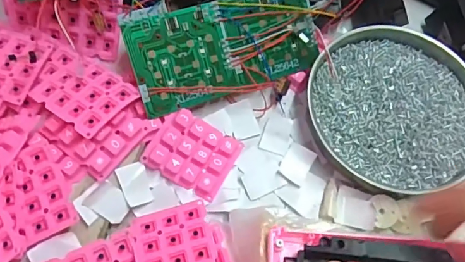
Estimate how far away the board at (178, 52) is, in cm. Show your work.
Edges: (161, 3), (195, 106)
Actual size ≈ 7.7 cm
Apparent size = √((195 − 161)² + (106 − 3)²) = 108 px
Focal length ≈ 440 px
Distance from the camera = focal length × actual size / apparent size = 440 × 7.7 / 108 = 31.4 cm
